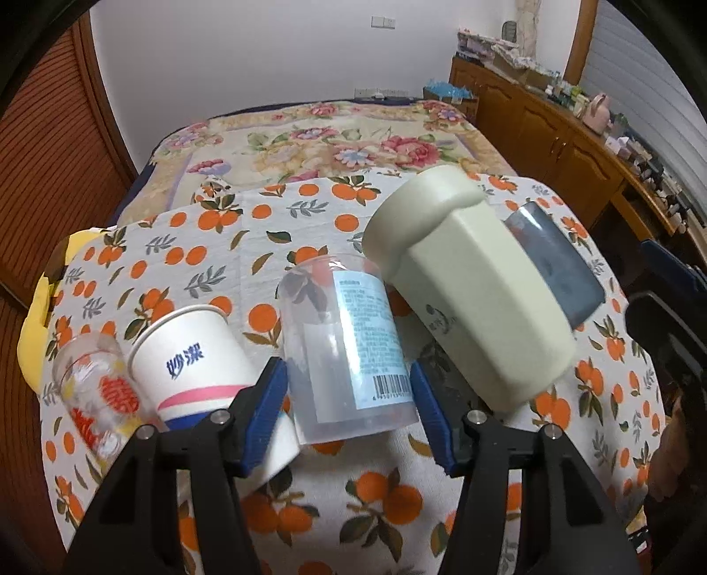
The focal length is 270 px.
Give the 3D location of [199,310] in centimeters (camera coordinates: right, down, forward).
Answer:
(-7.0, 0.8, 11.1)

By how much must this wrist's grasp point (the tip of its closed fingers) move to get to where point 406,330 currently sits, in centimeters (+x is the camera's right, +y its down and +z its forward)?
(3.8, -0.9, 5.3)

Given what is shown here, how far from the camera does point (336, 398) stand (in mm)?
94

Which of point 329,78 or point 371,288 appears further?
point 329,78

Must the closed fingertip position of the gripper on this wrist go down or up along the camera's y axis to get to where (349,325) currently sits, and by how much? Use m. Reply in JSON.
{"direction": "up", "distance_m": 0.022}

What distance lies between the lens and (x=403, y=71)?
149.0 cm

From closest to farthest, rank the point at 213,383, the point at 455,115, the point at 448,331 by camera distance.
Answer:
the point at 213,383
the point at 448,331
the point at 455,115

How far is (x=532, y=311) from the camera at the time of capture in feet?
0.370

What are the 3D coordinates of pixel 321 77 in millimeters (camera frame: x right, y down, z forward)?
(-210, -1498, 1436)

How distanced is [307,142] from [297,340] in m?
0.872

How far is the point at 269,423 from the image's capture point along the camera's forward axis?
0.086 m

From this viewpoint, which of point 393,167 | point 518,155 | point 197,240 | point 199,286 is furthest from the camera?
point 518,155

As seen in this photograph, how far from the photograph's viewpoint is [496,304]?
0.390 ft

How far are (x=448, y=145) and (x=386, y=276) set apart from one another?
0.934 m

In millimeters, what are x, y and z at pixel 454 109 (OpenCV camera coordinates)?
(493, -885, 1014)

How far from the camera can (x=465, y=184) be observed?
13.6 cm

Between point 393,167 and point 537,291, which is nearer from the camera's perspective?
point 537,291

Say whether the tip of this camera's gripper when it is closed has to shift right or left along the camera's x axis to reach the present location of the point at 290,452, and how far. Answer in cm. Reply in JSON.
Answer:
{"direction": "left", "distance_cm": 2.5}

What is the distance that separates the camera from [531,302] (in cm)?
11.4

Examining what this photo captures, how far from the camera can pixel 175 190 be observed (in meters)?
0.601

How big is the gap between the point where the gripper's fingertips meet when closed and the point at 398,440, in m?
0.062

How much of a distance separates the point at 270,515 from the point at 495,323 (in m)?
0.165

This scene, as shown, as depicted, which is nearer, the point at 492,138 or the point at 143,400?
the point at 143,400

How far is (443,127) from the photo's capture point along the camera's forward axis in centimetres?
92.8

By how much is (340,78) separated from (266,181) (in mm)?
1463

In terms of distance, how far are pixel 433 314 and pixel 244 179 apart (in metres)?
0.713

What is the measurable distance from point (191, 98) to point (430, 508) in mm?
2160
